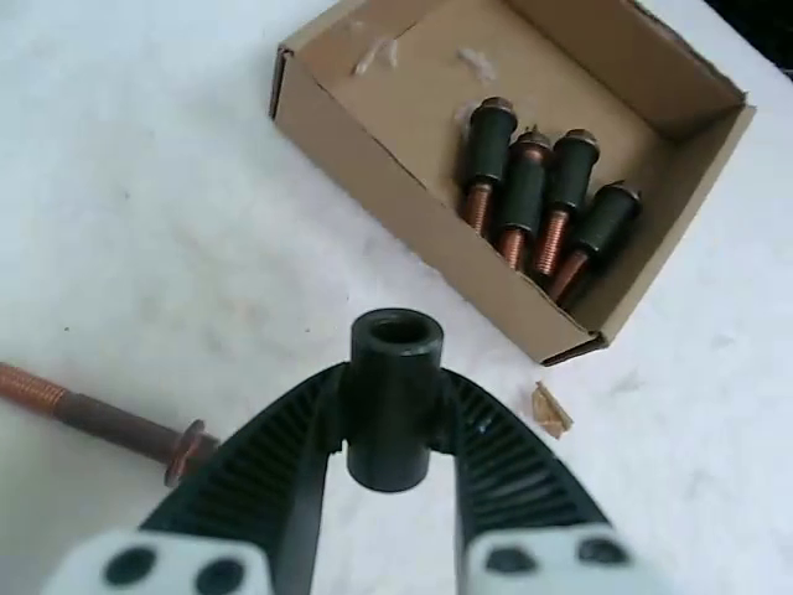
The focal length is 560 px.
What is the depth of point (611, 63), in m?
0.308
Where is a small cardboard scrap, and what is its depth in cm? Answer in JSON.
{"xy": [548, 410], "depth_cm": 22.7}
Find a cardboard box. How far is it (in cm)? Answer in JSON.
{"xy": [409, 205], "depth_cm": 22.4}
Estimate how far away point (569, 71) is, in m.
0.316
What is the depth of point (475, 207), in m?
0.253
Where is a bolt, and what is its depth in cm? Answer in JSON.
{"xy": [105, 423], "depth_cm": 17.5}
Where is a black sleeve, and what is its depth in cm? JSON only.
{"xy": [394, 397], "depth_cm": 11.8}
